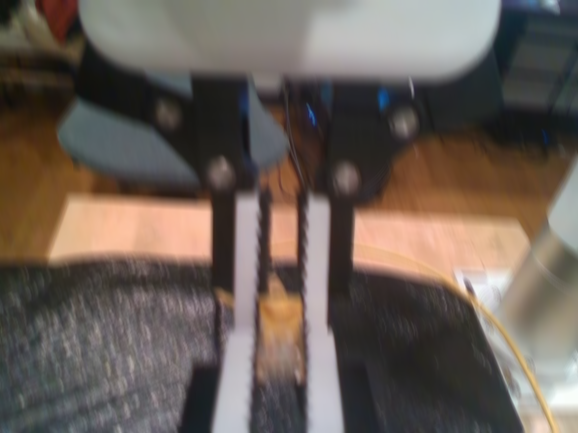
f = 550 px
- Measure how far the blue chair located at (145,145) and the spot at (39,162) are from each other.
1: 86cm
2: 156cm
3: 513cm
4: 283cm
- 1: 86cm
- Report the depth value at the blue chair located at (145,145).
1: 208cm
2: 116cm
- 2: 116cm
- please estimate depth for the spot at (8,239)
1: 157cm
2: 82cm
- 1: 157cm
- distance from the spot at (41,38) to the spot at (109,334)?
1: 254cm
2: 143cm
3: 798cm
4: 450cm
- 2: 143cm
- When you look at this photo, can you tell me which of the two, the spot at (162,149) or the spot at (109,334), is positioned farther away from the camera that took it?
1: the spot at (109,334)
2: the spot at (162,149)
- 2: the spot at (162,149)
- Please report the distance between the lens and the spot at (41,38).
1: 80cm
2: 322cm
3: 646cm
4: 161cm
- 4: 161cm
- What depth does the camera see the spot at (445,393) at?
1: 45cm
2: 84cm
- 1: 45cm
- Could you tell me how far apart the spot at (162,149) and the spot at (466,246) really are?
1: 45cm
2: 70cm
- 2: 70cm
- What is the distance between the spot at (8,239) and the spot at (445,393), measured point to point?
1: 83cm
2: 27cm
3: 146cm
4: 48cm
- 3: 146cm
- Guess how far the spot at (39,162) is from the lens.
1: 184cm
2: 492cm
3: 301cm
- 1: 184cm
